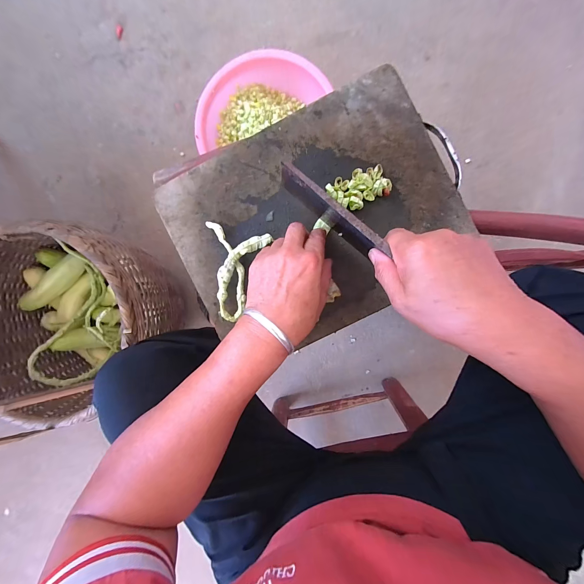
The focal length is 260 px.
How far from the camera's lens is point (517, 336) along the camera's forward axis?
16.9cm

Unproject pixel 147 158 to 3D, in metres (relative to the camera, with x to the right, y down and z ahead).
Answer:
(-0.416, -0.385, 0.737)

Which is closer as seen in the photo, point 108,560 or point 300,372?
point 108,560

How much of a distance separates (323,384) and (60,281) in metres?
0.707

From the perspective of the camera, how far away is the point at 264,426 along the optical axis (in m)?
0.385

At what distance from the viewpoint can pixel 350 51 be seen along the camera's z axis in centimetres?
68.2

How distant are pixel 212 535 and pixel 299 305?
0.980 feet

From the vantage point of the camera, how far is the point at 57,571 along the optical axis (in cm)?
18.2

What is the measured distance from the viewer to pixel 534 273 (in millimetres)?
301

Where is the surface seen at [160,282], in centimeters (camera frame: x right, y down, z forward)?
(-28.0, -2.0, 54.4)

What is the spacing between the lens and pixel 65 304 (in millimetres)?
611

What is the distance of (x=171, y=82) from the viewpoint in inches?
27.97

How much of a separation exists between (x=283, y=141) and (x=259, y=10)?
0.640 m

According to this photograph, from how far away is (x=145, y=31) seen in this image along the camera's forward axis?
0.699m

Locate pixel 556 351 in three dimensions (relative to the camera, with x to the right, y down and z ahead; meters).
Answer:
(0.169, 0.038, 0.164)

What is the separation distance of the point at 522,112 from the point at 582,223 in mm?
505

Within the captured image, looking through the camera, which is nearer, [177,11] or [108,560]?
[108,560]

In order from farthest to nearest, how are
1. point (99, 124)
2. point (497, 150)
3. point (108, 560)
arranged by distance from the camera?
point (99, 124), point (497, 150), point (108, 560)

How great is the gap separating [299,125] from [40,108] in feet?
2.956

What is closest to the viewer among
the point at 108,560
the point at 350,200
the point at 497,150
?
the point at 108,560

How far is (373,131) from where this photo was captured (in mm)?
328

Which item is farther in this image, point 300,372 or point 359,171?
point 300,372

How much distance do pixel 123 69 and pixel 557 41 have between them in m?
1.114
